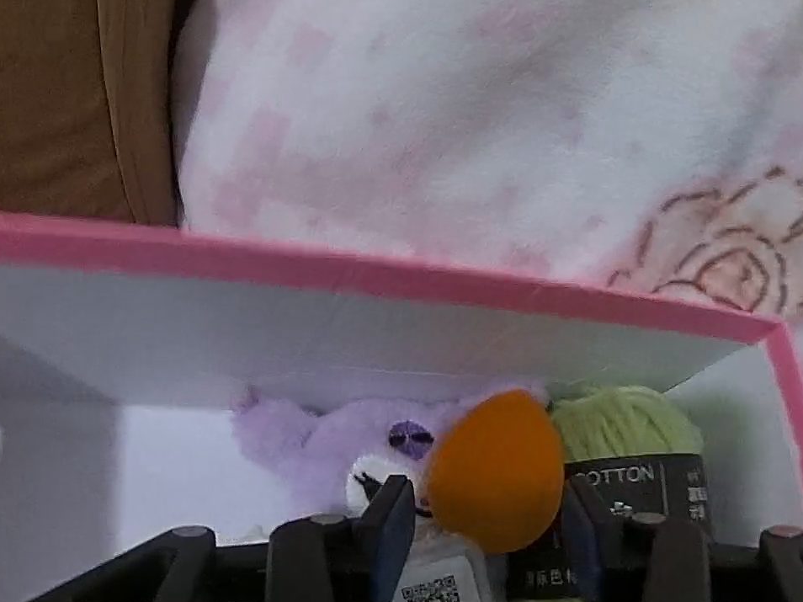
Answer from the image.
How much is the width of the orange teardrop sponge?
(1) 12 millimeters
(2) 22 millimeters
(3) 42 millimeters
(3)
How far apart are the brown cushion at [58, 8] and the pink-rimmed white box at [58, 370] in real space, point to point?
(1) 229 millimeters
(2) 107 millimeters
(2)
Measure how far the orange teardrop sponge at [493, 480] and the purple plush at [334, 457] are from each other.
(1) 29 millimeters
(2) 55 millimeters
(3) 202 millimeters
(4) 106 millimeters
(2)
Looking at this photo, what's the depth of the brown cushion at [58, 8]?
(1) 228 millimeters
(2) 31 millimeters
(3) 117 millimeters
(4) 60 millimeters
(3)
